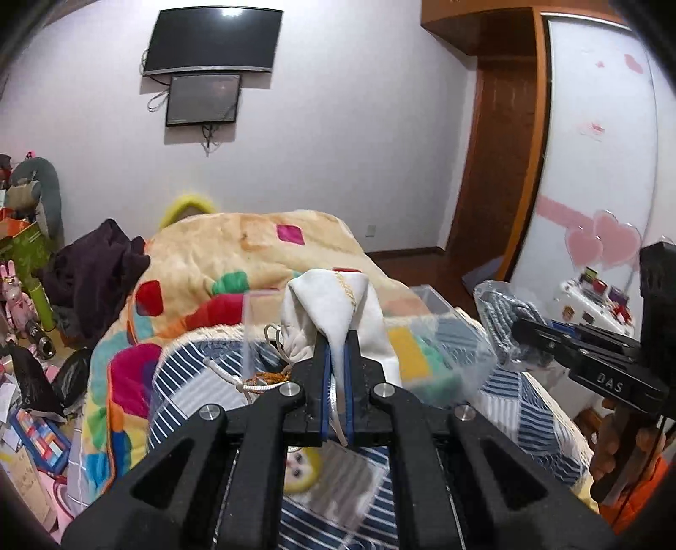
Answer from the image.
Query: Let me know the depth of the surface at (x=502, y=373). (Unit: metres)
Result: It's 0.296 m away.
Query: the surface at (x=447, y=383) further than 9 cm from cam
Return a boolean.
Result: True
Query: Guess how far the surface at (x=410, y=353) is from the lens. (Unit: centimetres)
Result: About 25.3 cm from the camera.
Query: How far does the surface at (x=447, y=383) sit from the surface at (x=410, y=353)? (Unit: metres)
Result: Somewhere around 0.052 m.
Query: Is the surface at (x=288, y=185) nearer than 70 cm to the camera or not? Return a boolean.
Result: False
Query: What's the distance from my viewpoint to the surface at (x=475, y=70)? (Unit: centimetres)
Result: I'd say 156.2 cm.
